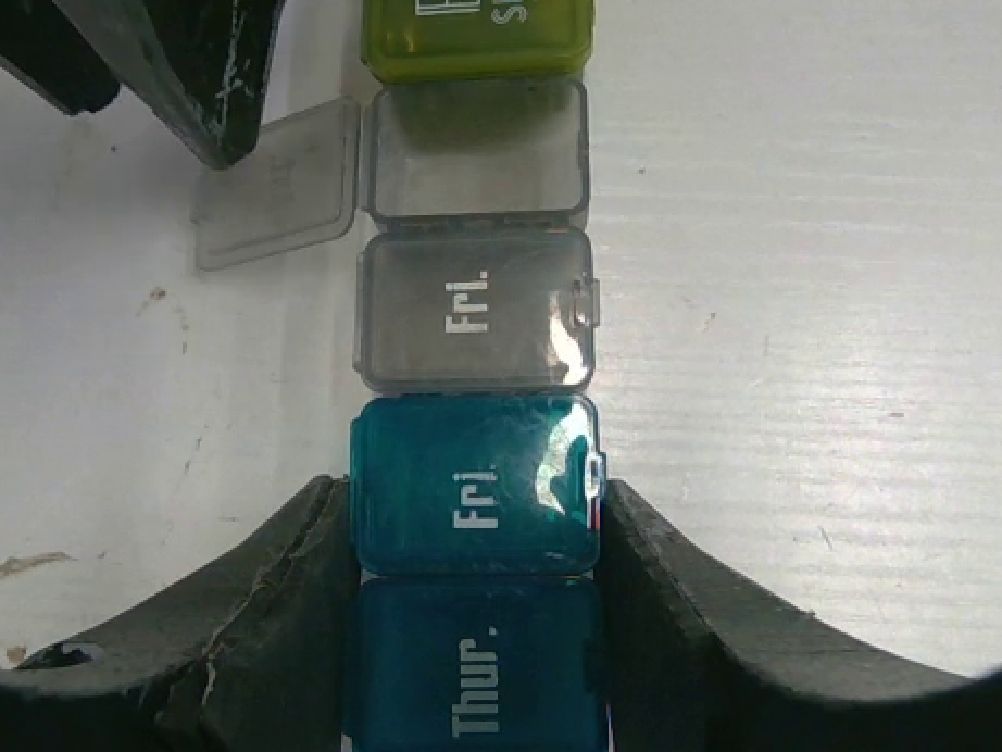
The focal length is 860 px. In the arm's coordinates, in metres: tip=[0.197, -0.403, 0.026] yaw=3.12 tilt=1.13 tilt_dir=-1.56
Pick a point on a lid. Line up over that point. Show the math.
Lid: pixel (490, 307)
Going straight down, the gripper lands at: (479, 500)
Offset right in the image ≈ 0.002 m
Offset up in the image ≈ 0.029 m
Image right, in the arm's axes = (cos(yaw), sin(yaw)) = (cos(3.12), sin(3.12)) = (-1.000, 0.022)
Image up, in the arm's axes = (-sin(yaw), cos(yaw)) = (-0.022, -1.000)
Move = offset right * image right + offset up * image up = 0.002 * (-1.000, 0.022) + 0.029 * (-0.022, -1.000) = (-0.003, -0.029) m
New position = tip + move = (0.197, -0.403) + (-0.003, -0.029) = (0.194, -0.432) m
Distance to move = sqrt((-0.003)^2 + (-0.029)^2) = 0.029 m
Lined up before moving (within 0.02 m)? 0.029 >= 0.02, so no
